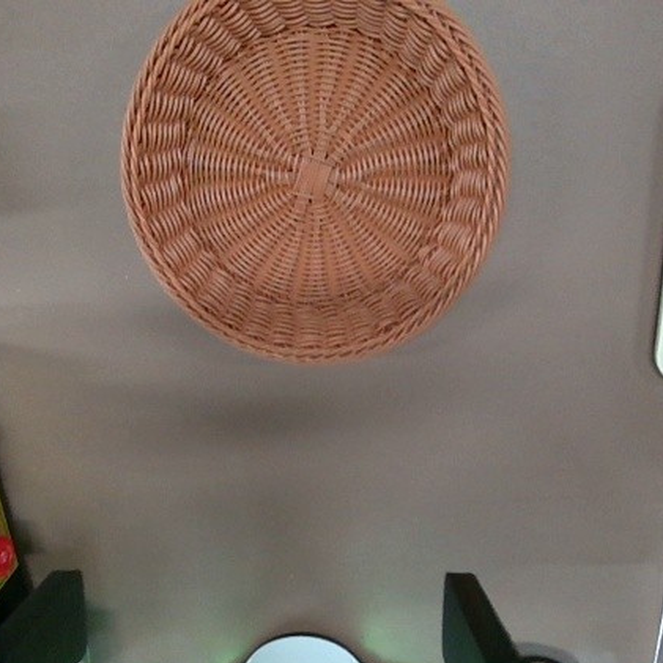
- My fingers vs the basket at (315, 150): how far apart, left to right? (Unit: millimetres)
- Maybe 15 mm right.
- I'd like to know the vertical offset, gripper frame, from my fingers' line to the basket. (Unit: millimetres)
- Go 185 mm up.
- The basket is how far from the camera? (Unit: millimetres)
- Estimated at 490 mm.
